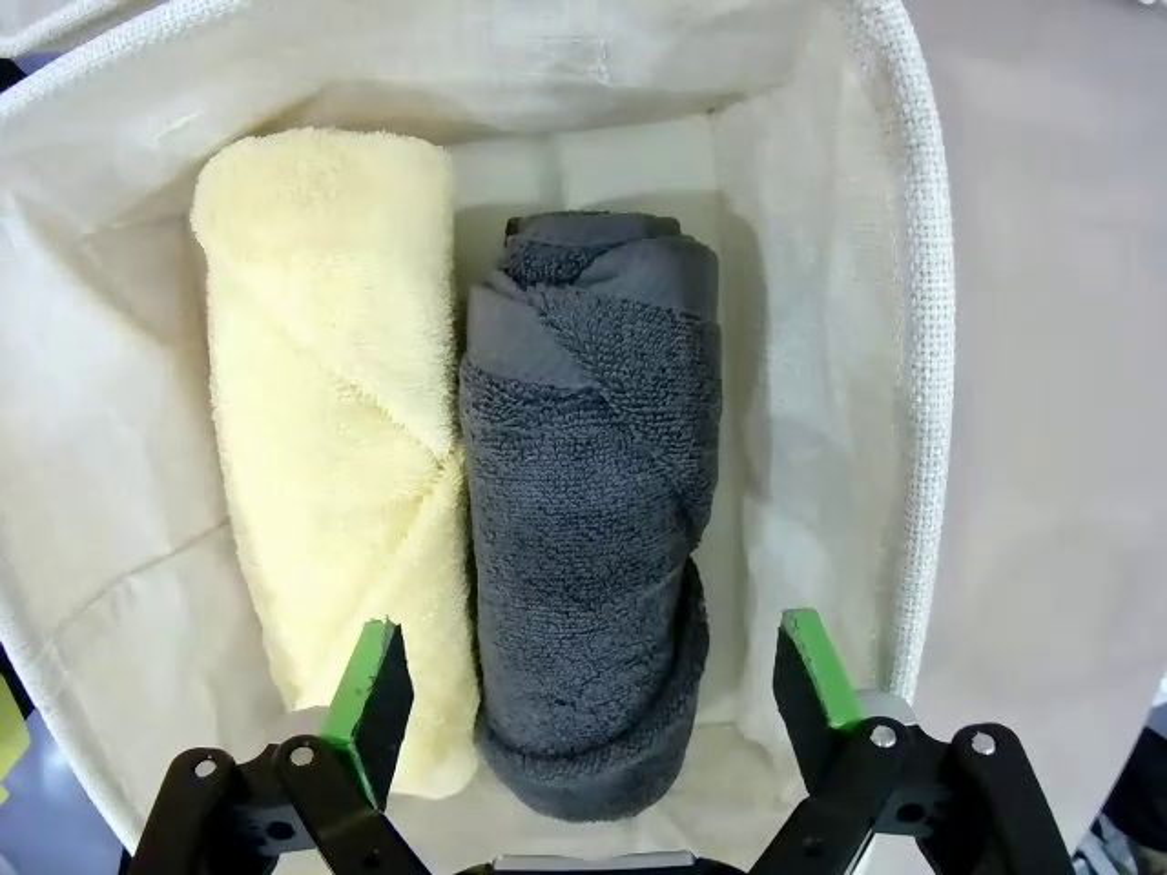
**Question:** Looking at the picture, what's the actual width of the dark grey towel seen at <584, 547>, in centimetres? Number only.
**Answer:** 6.6

